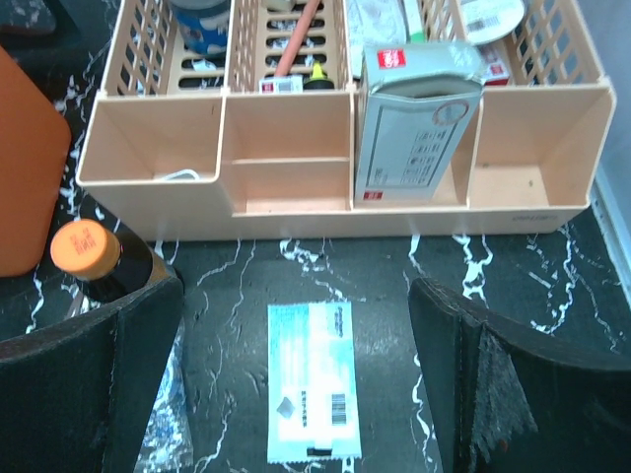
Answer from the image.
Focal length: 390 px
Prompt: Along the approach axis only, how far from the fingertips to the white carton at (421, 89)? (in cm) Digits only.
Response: 8.4

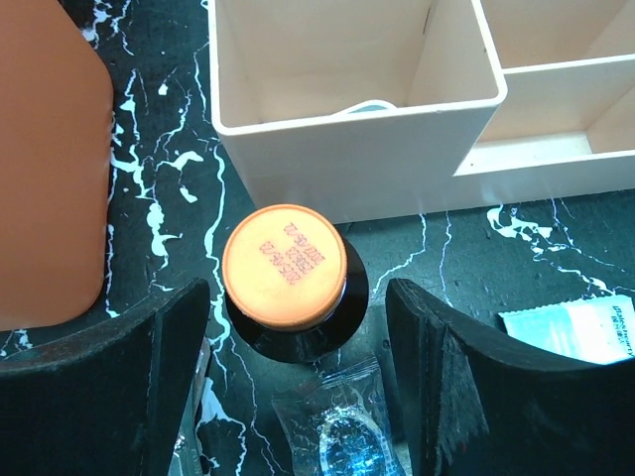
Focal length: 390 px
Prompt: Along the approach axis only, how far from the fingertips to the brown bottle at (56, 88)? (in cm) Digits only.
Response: 7.0

